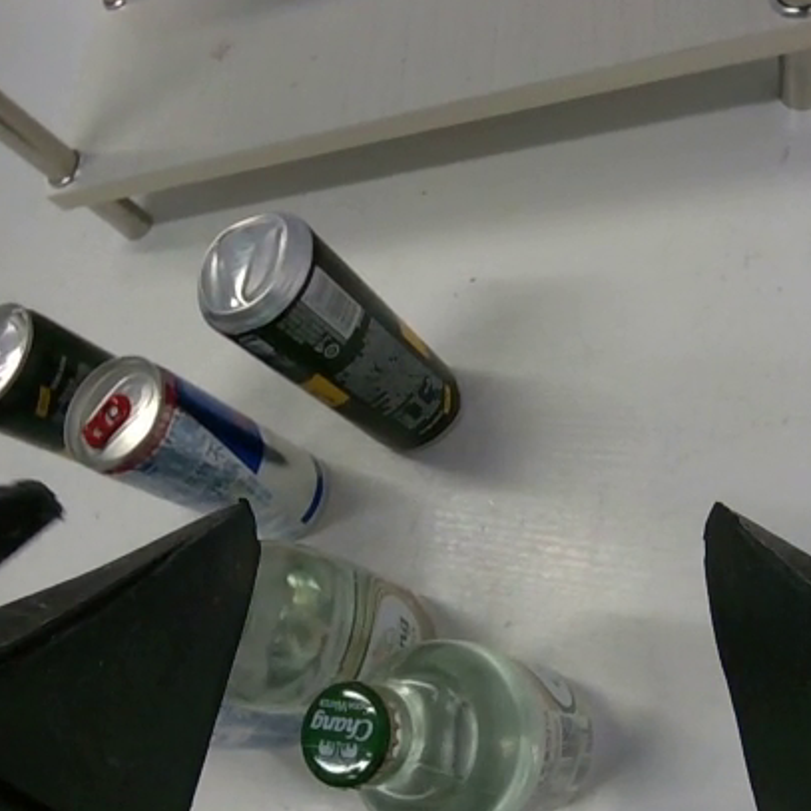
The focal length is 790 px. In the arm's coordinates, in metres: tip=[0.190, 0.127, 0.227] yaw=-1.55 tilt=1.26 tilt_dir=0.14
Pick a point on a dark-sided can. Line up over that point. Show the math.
Dark-sided can: at (34, 357)
Where the gripper would land: (672, 645)
Gap right in the picture ≈ -0.246 m
Gap up in the picture ≈ 0.115 m
Picture right, in the arm's axes = (cos(yaw), sin(yaw)) = (cos(-1.55), sin(-1.55)) = (0.021, -1.000)
Picture up, in the arm's axes = (-sin(yaw), cos(yaw)) = (1.000, 0.021)
Move = gap right × picture right + gap up × picture up = -0.246 × (0.021, -1.000) + 0.115 × (1.000, 0.021) = (0.110, 0.248) m
New position = tip + move = (0.190, 0.127) + (0.110, 0.248) = (0.300, 0.375) m
Distance to move = √(0.110² + 0.248²) = 0.271 m
Lined up before the move (within 0.02 m)? 0.271 ≥ 0.02, so no
